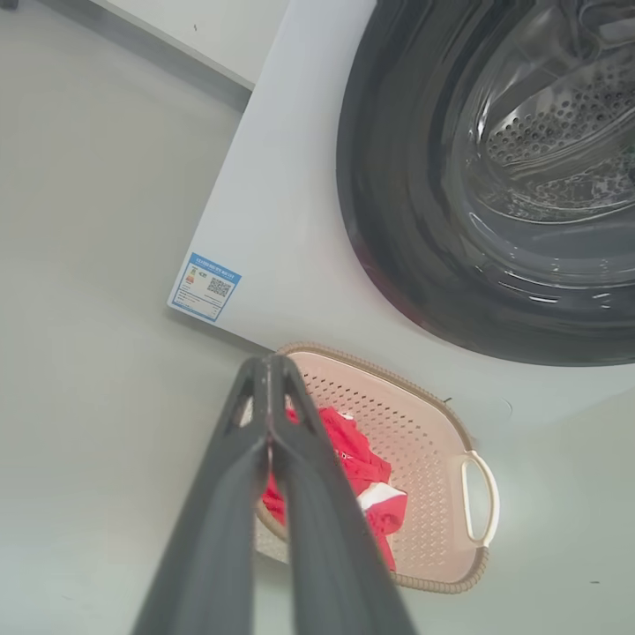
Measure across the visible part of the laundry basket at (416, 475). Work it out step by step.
True size ≈ 26.8 cm
Edges: (358, 359), (472, 585)
Size in pixels = √((472 - 358)² + (585 - 359)²) = 253 px
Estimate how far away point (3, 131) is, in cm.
70.6
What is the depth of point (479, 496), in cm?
51.2
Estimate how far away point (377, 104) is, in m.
0.336
